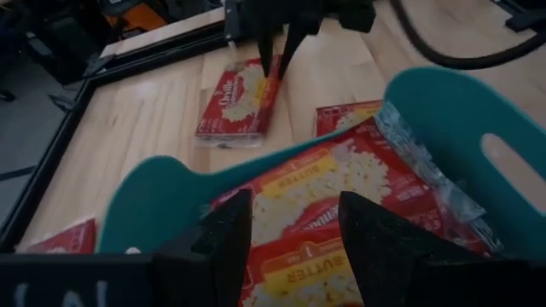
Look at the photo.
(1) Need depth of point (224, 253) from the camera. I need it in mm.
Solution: 65 mm
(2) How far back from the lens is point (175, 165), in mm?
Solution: 235 mm
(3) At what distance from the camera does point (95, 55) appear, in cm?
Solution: 256.1 cm
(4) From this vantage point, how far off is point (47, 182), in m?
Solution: 0.422 m
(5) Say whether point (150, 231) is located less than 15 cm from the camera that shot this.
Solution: no
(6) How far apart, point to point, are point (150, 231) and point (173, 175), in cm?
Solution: 4.9 cm
